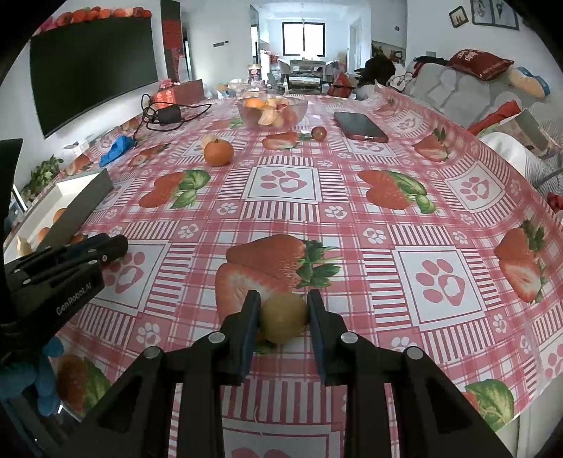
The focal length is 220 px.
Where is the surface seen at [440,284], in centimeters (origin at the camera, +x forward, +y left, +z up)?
(12.9, -11.7, -3.2)

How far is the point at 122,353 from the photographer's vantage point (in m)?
0.097

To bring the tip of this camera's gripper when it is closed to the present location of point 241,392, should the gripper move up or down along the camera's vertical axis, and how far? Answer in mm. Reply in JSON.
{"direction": "down", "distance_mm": 41}

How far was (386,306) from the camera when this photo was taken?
123mm

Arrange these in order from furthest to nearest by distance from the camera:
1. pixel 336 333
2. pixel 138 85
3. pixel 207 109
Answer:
pixel 138 85
pixel 207 109
pixel 336 333

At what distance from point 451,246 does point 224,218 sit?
0.206m

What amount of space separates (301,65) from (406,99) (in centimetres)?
575.1

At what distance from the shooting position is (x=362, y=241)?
6.39 inches

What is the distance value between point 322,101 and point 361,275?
1.901 ft

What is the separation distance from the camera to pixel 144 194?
0.728 feet

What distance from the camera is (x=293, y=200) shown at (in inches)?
7.76

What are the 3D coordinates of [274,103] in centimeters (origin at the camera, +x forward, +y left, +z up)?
(34.5, 1.8, 25.4)

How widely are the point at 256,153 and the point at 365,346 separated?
26.8cm

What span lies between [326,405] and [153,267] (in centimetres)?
15.1

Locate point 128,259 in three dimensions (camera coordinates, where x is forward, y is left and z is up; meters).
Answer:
(0.152, 0.134, -0.017)

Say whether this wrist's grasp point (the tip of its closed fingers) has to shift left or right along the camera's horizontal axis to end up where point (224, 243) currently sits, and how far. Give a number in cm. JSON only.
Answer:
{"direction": "left", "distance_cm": 4.6}

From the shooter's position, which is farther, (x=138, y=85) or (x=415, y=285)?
(x=138, y=85)

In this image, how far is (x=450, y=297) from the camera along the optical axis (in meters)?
0.121

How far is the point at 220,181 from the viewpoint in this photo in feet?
0.746

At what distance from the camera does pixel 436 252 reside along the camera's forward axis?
15.0cm

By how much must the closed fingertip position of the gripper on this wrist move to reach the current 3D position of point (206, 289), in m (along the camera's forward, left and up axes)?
(0.005, 0.052, 0.004)

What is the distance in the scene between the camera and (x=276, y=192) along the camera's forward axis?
20.6 cm

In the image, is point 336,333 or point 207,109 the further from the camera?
point 207,109

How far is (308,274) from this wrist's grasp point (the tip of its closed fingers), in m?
0.025

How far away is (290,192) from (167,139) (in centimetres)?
32.9

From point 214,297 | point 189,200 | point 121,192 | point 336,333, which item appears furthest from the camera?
point 121,192

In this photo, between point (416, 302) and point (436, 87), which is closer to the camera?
point (416, 302)
